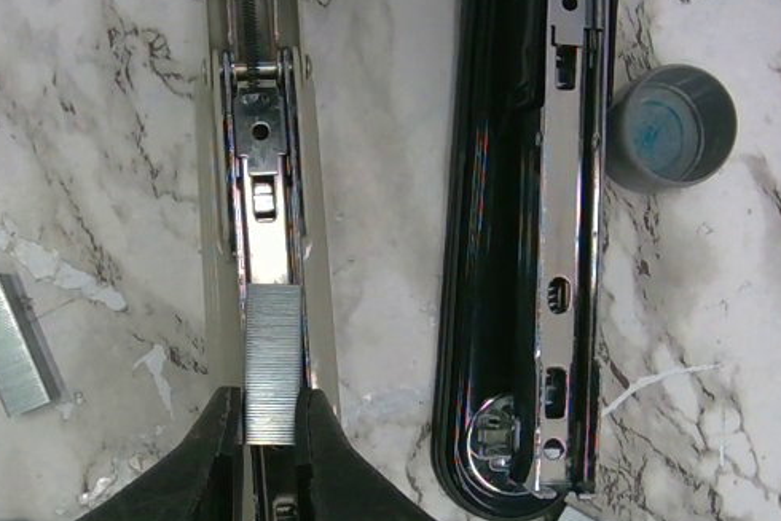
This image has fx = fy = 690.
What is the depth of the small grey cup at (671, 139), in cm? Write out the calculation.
Physical size ≈ 3.2 cm
Endpoints: (671, 66), (671, 188)
Apparent size = 188 − 66 = 122 px
Distance from the camera = focal length × physical size / apparent size = 690 × 3.2 / 122 = 18.1 cm
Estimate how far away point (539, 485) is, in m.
0.166
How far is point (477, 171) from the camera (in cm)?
18.3
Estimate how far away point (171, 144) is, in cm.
18.8
